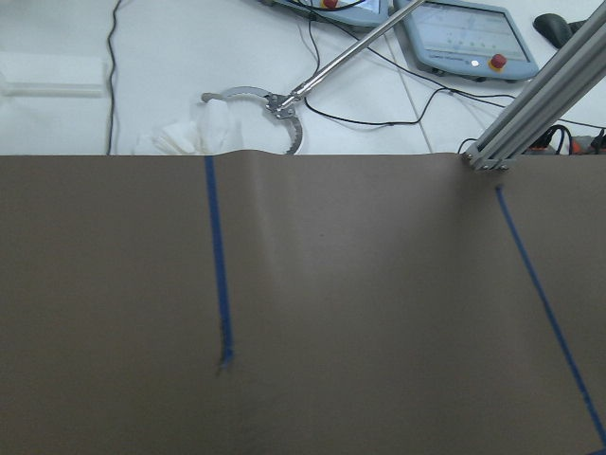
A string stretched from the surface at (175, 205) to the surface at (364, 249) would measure 21.9 centimeters.
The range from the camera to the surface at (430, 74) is 88.4 centimeters.
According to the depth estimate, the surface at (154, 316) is 41.7 centimeters from the camera.
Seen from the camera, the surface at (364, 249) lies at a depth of 51.6 centimeters.
